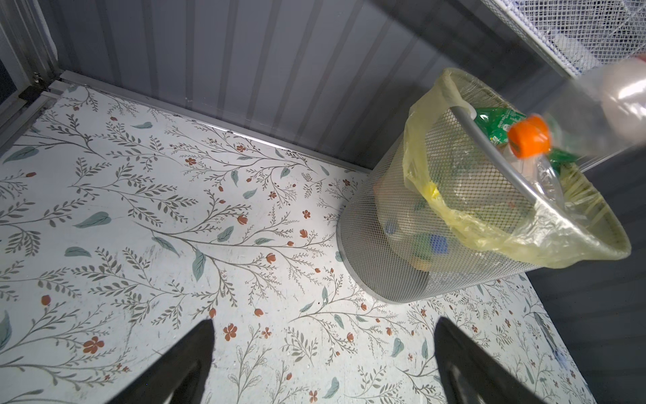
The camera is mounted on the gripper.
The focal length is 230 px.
distance left right from fingers to the orange cap (m)?
0.204 m to the right
Teleop check — nudging the hand 0.35 m forward, would it still be short of the orange cap?
Nope
I'm the arm. In my wrist camera, how far is the orange cap above or below where I'm pointing (m)?
0.041 m up
